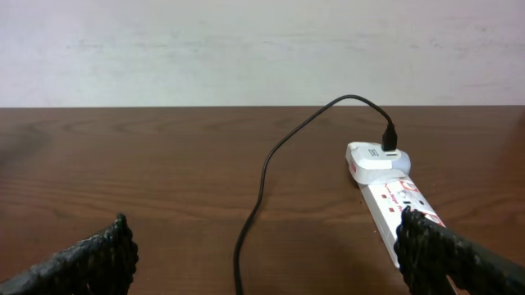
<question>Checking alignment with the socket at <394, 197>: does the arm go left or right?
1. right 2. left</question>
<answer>1. right</answer>
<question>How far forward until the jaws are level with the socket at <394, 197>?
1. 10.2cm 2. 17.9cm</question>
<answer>2. 17.9cm</answer>
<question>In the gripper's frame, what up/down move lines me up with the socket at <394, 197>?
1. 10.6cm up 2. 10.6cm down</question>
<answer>2. 10.6cm down</answer>
